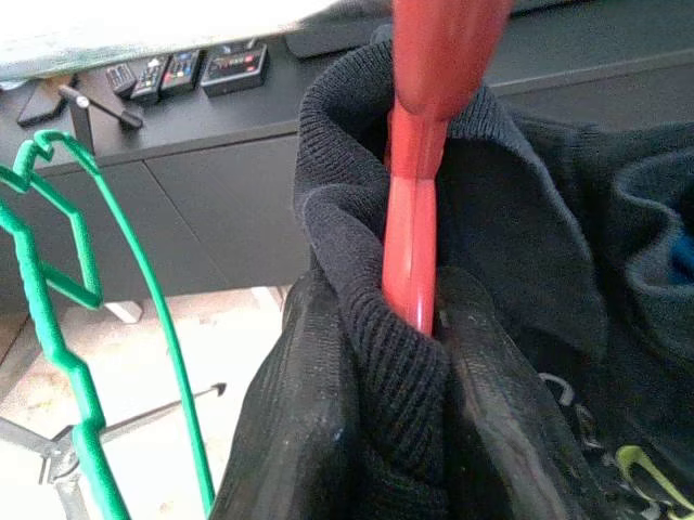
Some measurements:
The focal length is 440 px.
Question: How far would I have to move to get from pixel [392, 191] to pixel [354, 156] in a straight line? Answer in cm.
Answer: 2.2 cm

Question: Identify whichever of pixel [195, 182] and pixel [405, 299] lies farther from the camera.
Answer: Pixel [195, 182]

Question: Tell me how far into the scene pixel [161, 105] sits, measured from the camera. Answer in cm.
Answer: 57.6 cm

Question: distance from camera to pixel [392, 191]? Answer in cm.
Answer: 7.0 cm

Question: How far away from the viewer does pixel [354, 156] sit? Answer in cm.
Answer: 8.9 cm

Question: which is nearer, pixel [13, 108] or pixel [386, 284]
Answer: Pixel [386, 284]

